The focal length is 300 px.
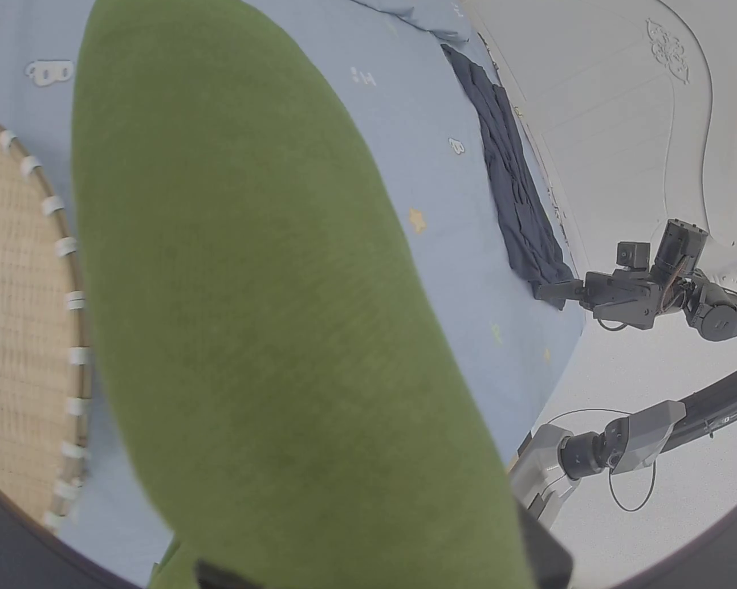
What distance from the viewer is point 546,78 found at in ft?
2.38

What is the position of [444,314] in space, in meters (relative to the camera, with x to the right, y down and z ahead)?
(0.102, 0.029, 0.398)

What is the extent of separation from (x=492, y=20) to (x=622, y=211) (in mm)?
857

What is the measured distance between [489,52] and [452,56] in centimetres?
46.0

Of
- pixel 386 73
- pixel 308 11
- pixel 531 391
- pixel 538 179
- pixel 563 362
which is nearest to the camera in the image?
pixel 308 11

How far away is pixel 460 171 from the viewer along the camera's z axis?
0.49m

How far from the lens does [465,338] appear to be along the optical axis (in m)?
0.42

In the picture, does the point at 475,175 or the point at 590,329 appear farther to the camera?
the point at 590,329

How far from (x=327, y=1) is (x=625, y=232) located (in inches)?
39.90

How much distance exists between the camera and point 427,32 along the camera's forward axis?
54.4cm

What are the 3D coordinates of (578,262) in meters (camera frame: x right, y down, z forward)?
(0.707, -0.083, 0.860)

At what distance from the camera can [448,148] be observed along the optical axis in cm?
48.5

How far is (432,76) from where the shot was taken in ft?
1.66

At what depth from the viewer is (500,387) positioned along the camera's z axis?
0.46 m

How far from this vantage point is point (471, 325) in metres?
0.43

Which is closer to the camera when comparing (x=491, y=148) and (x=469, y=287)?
(x=469, y=287)

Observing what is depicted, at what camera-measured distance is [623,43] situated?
0.50 m

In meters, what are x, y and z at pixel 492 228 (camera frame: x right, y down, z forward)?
(0.237, -0.122, 0.527)

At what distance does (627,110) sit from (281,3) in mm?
973

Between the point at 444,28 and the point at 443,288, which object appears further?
the point at 444,28

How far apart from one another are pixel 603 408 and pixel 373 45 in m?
1.38

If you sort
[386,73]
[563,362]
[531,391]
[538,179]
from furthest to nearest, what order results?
1. [538,179]
2. [563,362]
3. [531,391]
4. [386,73]

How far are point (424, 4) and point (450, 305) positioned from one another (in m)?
0.69
